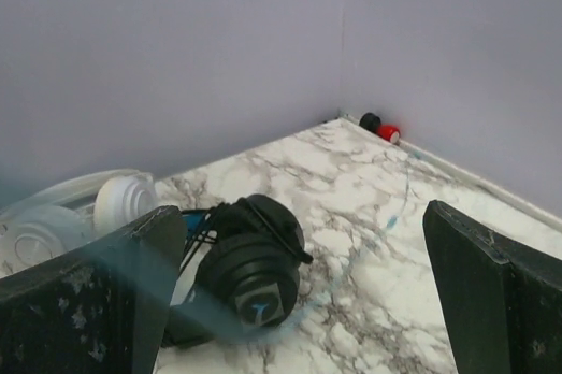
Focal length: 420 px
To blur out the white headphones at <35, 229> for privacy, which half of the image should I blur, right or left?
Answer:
Left
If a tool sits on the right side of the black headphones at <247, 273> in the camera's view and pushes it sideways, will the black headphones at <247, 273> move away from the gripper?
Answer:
Yes
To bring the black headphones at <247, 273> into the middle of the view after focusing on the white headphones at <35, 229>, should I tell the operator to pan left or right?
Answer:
Right
